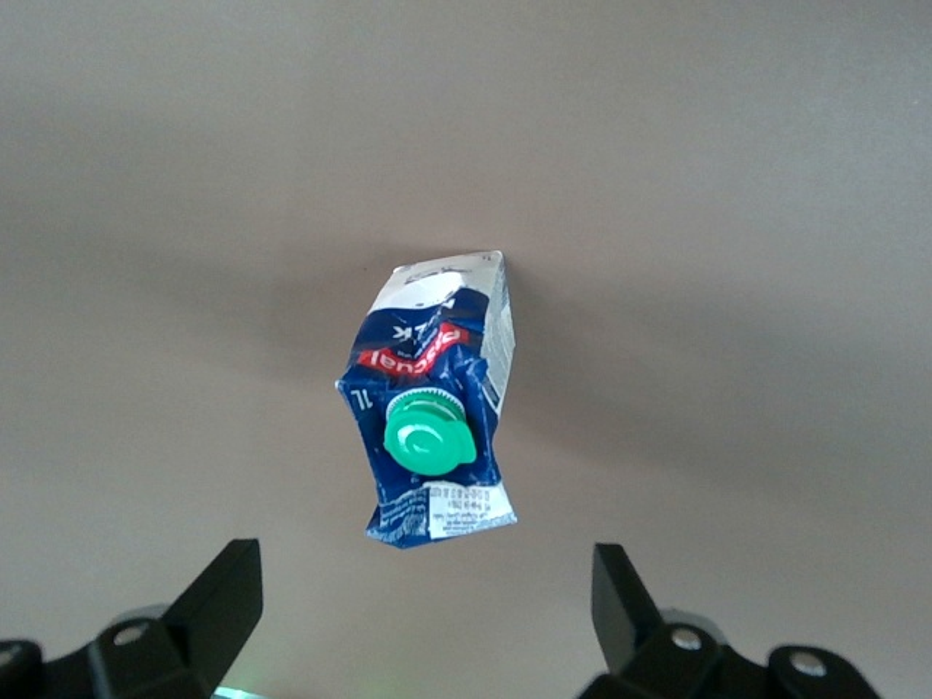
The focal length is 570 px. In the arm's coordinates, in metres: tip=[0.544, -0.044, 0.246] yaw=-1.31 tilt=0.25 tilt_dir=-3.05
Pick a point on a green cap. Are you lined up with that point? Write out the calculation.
Green cap: pixel (428, 437)
Going straight down, the gripper lands at: (444, 464)
Offset right in the image ≈ -0.005 m
Offset up in the image ≈ 0.011 m
Image right, in the arm's axes = (cos(yaw), sin(yaw)) = (cos(-1.31), sin(-1.31)) = (0.258, -0.966)
Image up, in the arm's axes = (-sin(yaw), cos(yaw)) = (0.966, 0.258)
Move = offset right × image right + offset up × image up = -0.005 × (0.258, -0.966) + 0.011 × (0.966, 0.258) = (0.009, 0.008) m
New position = tip + move = (0.544, -0.044) + (0.009, 0.008) = (0.553, -0.036) m
Distance to move = √(0.009² + 0.008²) = 0.012 m
Lined up (within 0.02 m)? 0.012 < 0.02, so yes
